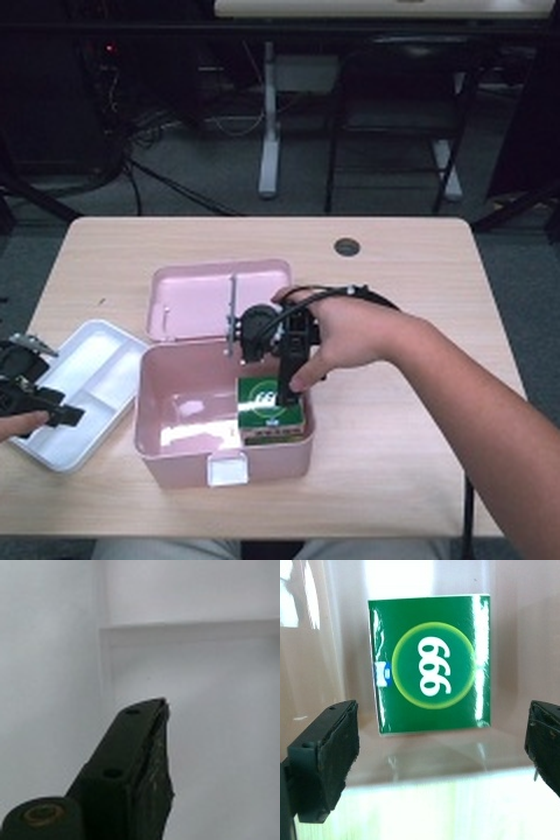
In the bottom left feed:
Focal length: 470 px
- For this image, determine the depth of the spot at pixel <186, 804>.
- ~7 in
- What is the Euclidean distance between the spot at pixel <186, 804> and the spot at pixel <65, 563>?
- ~4 in
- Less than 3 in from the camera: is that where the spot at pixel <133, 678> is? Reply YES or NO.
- NO
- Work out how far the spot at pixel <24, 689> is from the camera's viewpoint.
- ~7 in
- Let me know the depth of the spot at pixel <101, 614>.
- ~7 in
